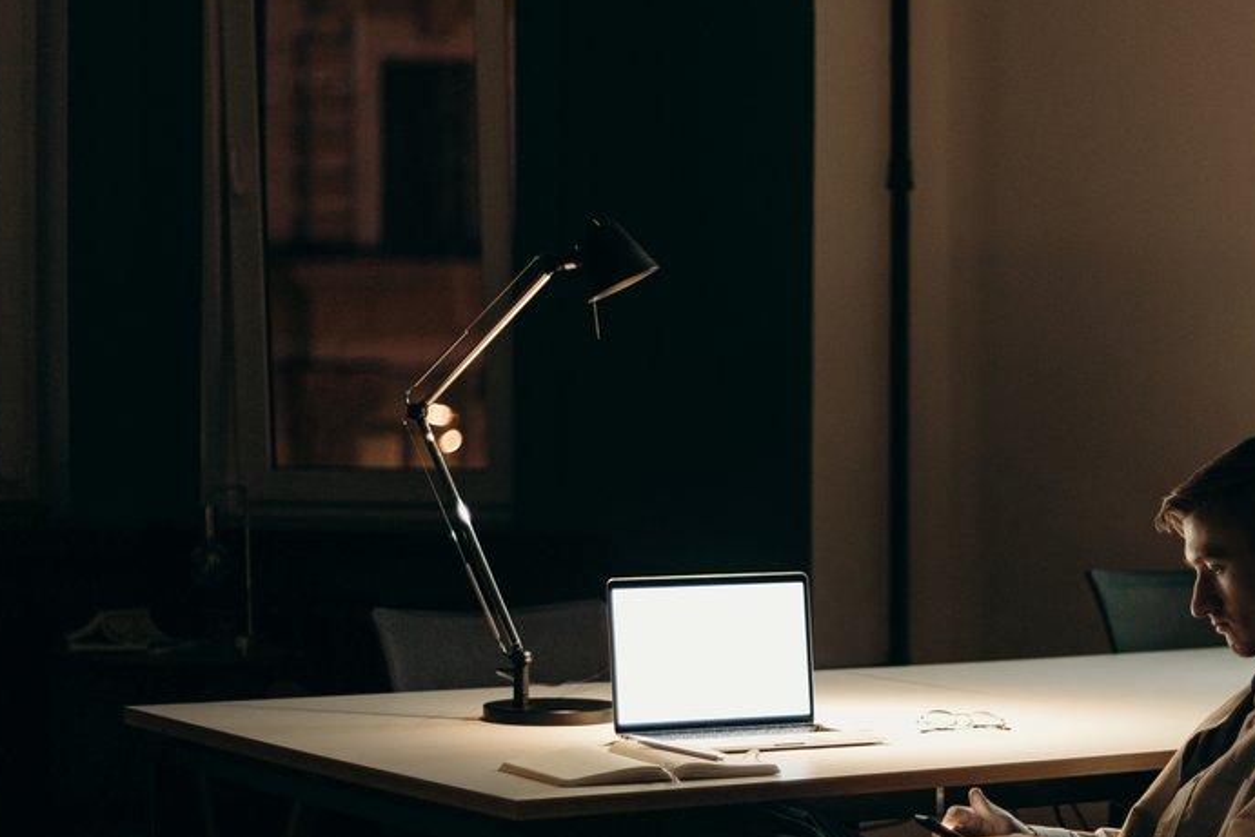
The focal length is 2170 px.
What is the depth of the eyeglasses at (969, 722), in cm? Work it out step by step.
Endpoints: (915, 721), (1005, 719)
Real size ≈ 14.3 cm
Size in pixels = sqrt((1005 - 915)^2 + (721 - 719)^2) = 90 px
Depth = focal length * real size / size in pixels = 2170 * 14.3 / 90 = 344.8 cm
